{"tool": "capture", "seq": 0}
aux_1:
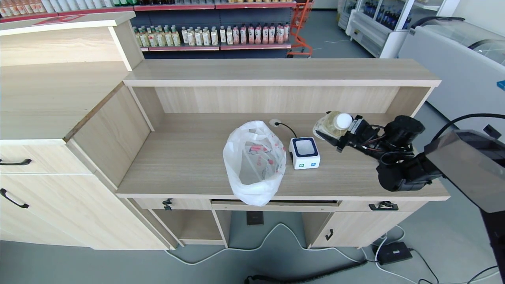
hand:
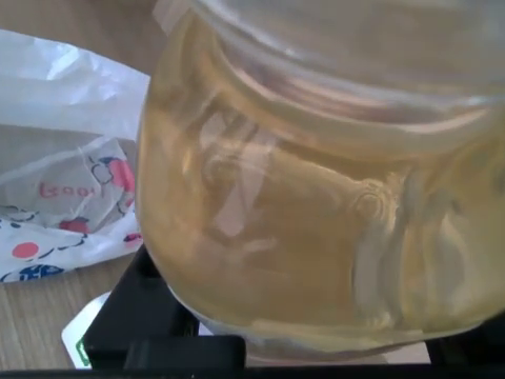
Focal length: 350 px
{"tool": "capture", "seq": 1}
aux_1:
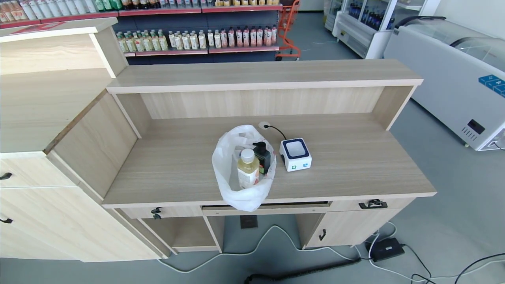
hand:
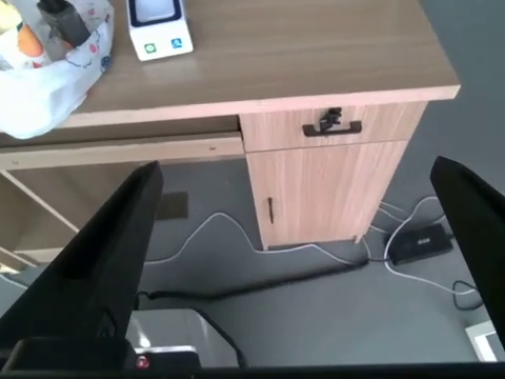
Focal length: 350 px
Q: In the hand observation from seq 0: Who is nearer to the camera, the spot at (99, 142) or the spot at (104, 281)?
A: The spot at (104, 281) is in front.
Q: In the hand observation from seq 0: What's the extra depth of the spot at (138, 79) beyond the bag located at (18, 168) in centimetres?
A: About 6.4cm further away.
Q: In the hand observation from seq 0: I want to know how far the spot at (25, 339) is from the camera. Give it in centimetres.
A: About 24.5cm from the camera.
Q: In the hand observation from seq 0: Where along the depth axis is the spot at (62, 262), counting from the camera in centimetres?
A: Roughly 25.9cm.
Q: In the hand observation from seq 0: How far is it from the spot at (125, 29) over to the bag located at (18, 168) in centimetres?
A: The distance is about 46.0cm.
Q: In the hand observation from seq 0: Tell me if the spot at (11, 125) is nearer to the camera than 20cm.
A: No.
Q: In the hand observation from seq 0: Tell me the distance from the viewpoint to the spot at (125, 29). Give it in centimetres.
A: Depth: 67.9cm.
